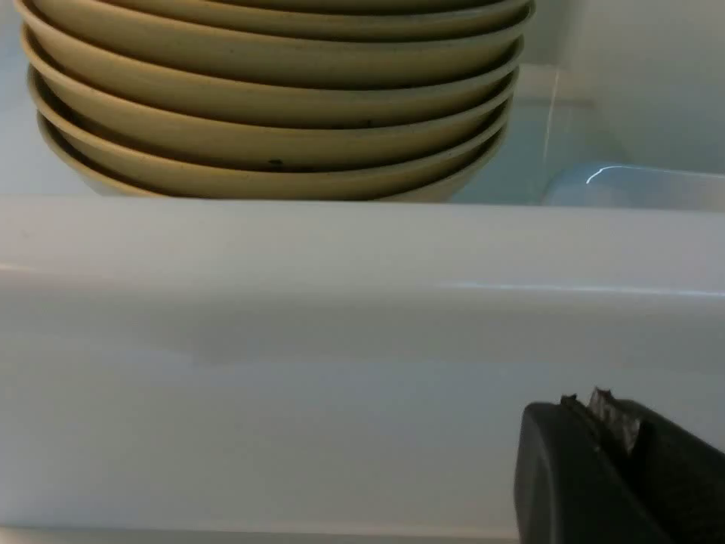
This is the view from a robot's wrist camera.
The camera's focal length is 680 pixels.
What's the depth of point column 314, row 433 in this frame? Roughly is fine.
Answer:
~16 centimeters
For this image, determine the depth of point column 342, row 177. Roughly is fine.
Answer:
~23 centimeters
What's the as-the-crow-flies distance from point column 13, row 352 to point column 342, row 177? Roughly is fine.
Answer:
~12 centimeters
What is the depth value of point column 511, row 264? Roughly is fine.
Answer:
~12 centimeters
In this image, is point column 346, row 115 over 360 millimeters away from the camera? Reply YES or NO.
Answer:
NO
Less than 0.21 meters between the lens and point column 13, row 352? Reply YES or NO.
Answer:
YES
